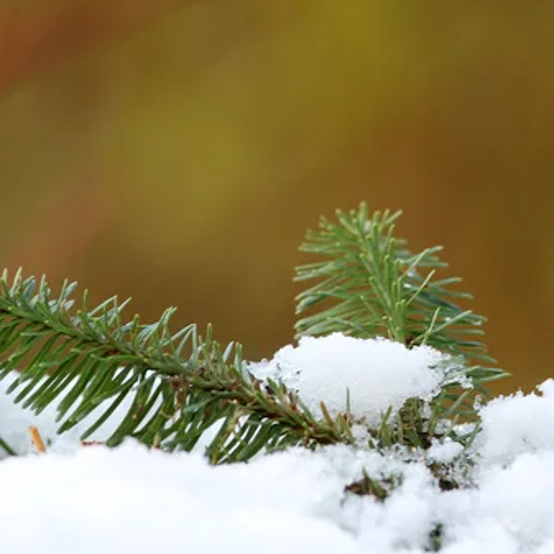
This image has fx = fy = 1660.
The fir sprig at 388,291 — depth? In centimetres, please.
29.7 cm
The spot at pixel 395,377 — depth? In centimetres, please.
25.5 cm
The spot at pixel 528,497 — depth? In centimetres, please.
22.5 cm
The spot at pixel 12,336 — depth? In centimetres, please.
25.4 cm
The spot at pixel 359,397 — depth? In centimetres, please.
25.4 cm
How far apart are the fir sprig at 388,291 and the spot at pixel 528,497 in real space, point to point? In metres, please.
0.080 m
